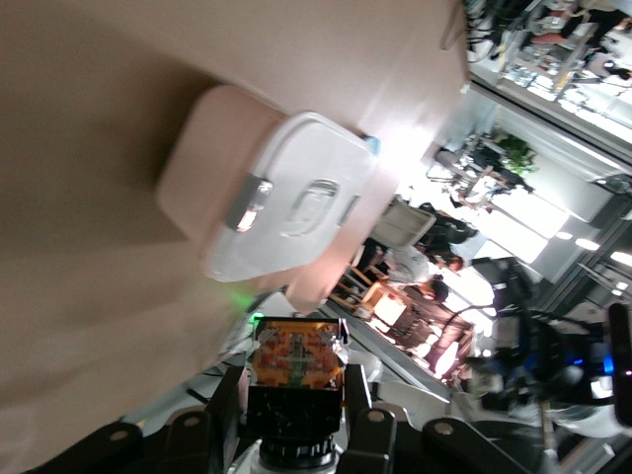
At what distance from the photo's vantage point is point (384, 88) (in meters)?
0.890

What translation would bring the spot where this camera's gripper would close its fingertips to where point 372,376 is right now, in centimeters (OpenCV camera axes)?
(15.5, 30.5, 86.9)

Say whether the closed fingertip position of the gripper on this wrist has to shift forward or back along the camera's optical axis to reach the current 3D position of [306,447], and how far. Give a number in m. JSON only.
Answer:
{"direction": "back", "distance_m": 0.027}

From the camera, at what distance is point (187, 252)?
0.645m

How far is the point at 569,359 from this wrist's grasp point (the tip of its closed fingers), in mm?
290

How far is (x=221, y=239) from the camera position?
1.389ft

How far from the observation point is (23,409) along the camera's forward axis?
55.1 centimetres

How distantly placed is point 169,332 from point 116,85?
0.525 meters

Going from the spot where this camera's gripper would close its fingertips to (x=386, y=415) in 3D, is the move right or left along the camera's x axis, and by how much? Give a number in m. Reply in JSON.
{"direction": "right", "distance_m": 0.031}

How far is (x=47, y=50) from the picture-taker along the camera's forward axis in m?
0.311

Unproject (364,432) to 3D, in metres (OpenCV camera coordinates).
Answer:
(0.013, 0.054, 0.107)

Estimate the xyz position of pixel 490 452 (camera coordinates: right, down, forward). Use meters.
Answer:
(0.043, 0.054, 0.096)

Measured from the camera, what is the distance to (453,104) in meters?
1.490

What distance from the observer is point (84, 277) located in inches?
19.38

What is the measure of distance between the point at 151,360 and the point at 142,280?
0.265 meters

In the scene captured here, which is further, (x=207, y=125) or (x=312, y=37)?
(x=312, y=37)

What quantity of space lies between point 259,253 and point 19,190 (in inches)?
10.12

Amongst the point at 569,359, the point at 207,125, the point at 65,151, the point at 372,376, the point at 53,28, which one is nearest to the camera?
the point at 53,28

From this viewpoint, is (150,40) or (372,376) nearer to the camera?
(150,40)

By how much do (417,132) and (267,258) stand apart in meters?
0.990

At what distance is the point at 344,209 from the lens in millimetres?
668

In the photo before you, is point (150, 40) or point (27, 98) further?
point (150, 40)

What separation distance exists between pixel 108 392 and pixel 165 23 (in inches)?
25.82

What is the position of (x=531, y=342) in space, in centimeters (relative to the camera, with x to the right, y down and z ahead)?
(19.7, 9.3, 35.1)

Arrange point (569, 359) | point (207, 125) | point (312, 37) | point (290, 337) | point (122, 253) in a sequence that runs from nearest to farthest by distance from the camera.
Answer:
point (290, 337) → point (569, 359) → point (207, 125) → point (122, 253) → point (312, 37)

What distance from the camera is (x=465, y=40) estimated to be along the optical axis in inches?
45.07

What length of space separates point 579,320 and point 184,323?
2.260ft
